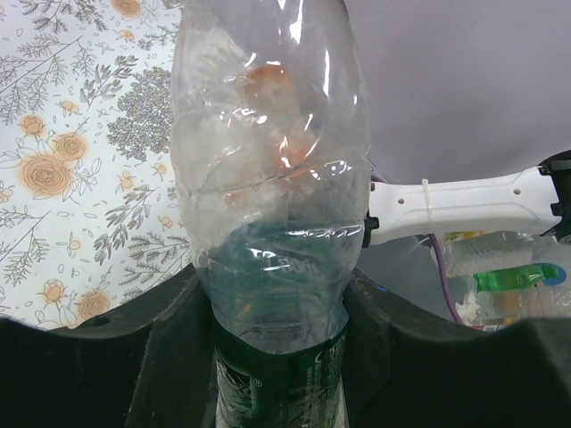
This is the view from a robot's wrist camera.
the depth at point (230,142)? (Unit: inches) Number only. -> 3.3
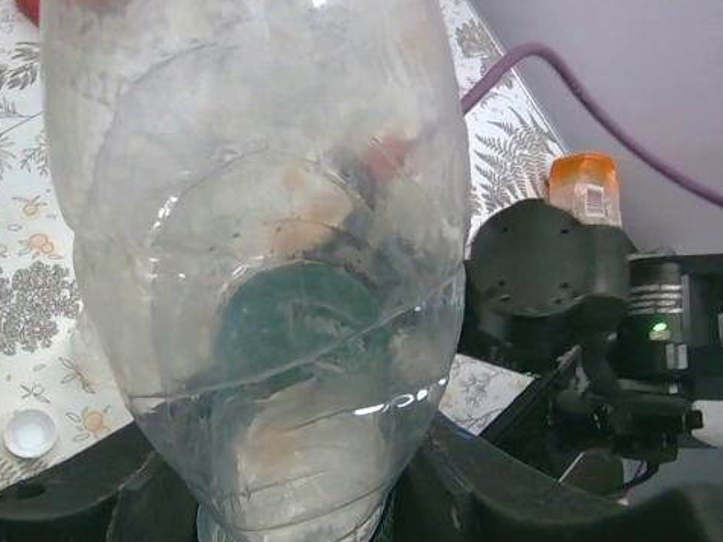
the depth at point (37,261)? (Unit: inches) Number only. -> 15.5
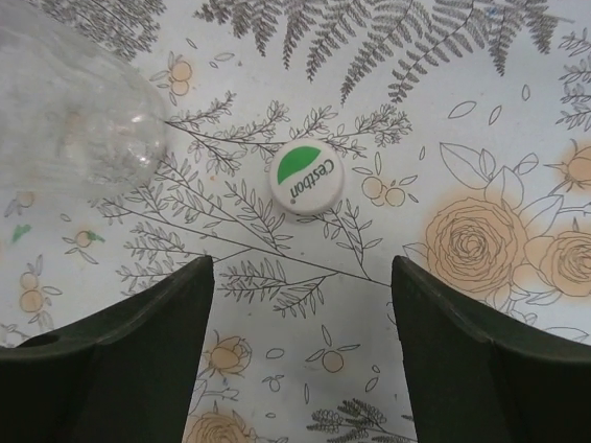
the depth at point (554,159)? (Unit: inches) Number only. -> 6.4
